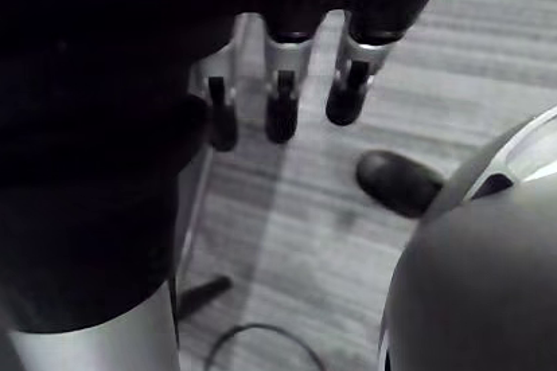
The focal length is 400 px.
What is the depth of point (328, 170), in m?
0.578
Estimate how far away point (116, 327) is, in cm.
7.6
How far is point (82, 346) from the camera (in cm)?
7.4
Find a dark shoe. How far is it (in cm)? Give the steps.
Position in the image: (404, 186)
Edges: (385, 204), (407, 158)
Size in pixels = sqrt((407 - 385)**2 + (204 - 158)**2) = 51 px
Physical size ~ 6.9 cm
Depth = focal length * physical size / size in pixels = 400 * 6.9 / 51 = 54.1 cm
